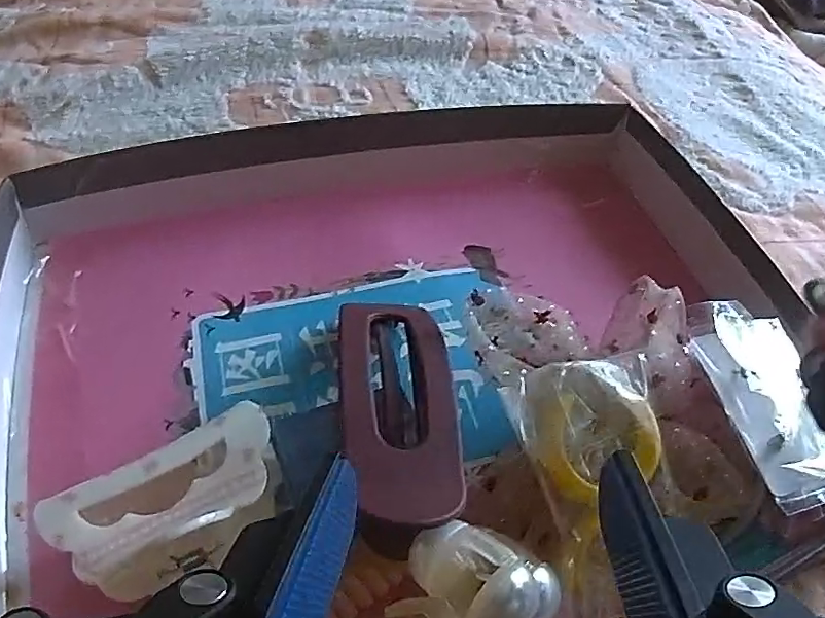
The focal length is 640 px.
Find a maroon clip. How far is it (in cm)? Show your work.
Position in the image: (402, 443)
Edge pixels: (342, 434), (457, 422)
Size in the image = sqrt((457 - 342)^2 + (434 - 422)^2) = 116 px
Actual size: about 3.1 cm
Depth = focal length * actual size / size in the image = 640 * 3.1 / 116 = 17.1 cm
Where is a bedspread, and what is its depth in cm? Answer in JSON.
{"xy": [294, 35], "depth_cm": 37.0}
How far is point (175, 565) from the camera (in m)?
0.145
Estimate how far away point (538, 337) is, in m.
0.193
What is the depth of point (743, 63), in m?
0.476
